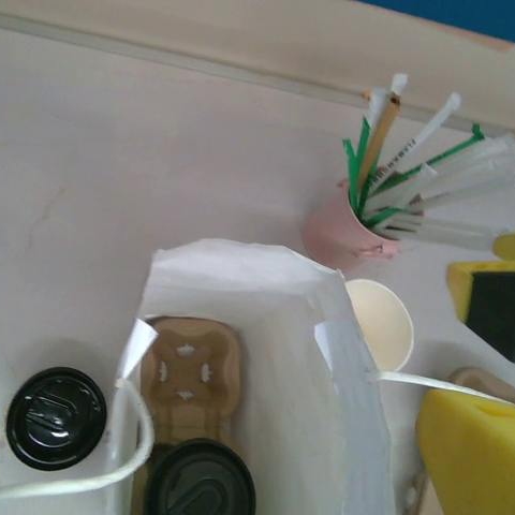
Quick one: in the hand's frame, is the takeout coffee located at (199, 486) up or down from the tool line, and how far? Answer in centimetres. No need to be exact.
22 centimetres down

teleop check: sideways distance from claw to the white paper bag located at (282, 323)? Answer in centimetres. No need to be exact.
7 centimetres right

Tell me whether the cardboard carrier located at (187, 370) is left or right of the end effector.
left

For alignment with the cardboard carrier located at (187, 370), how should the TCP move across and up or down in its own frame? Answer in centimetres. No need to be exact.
1 centimetre left, then 24 centimetres down

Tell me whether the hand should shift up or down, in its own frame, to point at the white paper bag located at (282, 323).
down

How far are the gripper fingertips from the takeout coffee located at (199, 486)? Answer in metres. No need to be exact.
0.27 metres

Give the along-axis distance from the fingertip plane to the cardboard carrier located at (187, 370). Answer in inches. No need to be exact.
12 inches

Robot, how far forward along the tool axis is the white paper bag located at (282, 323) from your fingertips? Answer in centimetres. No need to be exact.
21 centimetres

